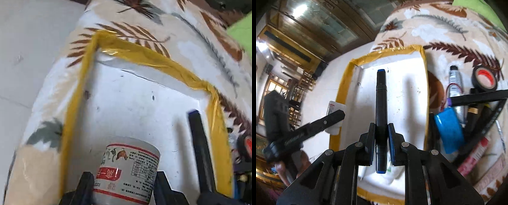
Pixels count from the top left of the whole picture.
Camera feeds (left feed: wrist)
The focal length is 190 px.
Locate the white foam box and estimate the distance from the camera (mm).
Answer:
(140,101), 223 mm

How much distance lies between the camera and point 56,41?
0.805 m

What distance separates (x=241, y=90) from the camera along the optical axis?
1.194 feet

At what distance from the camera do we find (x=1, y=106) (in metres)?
0.552

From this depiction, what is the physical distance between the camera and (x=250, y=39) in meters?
0.497

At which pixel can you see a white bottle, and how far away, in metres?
(125,173), 0.096 metres

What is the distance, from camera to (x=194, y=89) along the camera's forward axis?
255 millimetres

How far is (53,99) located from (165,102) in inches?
5.52

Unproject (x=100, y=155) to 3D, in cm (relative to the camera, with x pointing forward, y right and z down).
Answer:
(16.9, -2.5, 4.9)

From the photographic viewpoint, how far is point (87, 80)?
0.200 metres

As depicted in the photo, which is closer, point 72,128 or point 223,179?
point 72,128

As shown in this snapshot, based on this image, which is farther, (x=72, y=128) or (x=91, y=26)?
(x=91, y=26)

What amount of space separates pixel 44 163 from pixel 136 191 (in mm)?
107

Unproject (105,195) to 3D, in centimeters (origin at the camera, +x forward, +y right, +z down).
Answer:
(9.1, -1.1, 5.0)

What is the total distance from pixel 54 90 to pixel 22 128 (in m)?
0.444

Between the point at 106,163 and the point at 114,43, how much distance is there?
135 mm

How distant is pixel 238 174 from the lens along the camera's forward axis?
9.34 inches

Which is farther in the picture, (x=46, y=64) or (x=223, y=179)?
(x=46, y=64)

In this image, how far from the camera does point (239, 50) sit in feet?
1.455
